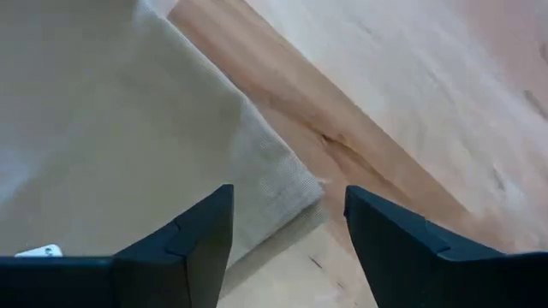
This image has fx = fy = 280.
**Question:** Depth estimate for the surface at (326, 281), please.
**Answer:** 14 cm

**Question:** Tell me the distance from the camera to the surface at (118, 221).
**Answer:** 16 cm

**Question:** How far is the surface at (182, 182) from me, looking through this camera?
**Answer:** 15 cm

